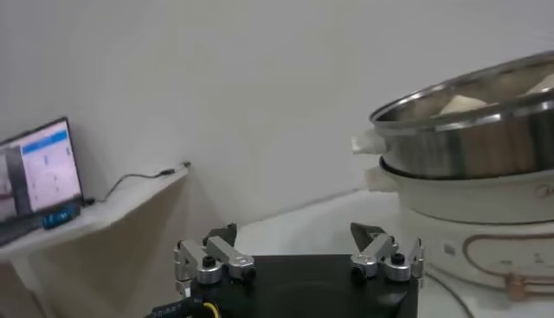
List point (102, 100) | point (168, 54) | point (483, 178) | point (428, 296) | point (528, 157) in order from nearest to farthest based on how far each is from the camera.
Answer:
point (528, 157), point (483, 178), point (428, 296), point (168, 54), point (102, 100)

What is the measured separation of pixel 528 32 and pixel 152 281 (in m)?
1.19

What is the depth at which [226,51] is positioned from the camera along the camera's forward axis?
718mm

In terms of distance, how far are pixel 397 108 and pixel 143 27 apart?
2.139 feet

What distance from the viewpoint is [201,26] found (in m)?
0.71

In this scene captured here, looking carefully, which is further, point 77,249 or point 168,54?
point 77,249

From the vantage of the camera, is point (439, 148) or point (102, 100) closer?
point (439, 148)

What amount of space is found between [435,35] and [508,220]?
519 millimetres

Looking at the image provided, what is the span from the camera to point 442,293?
345mm

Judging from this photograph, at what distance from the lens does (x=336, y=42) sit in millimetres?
682

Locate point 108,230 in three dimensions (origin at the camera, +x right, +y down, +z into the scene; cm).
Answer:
(-52.6, 20.8, 88.5)

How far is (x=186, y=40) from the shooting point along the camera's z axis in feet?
2.37

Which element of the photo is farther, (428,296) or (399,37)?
(399,37)

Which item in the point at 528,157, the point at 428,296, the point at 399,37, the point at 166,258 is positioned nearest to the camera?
the point at 528,157

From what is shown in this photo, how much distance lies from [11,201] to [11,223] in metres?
0.07

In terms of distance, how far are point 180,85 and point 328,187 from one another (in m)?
0.48

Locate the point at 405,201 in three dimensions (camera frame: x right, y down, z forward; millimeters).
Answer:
(178, 53, 396)

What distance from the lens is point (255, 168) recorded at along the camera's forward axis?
2.578ft

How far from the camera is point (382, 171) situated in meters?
0.42

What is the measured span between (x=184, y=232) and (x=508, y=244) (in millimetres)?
775

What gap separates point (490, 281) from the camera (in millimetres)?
317

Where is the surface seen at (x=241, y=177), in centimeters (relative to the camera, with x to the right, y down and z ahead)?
(-10.0, 3.9, 79.7)

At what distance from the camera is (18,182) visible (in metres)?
0.81
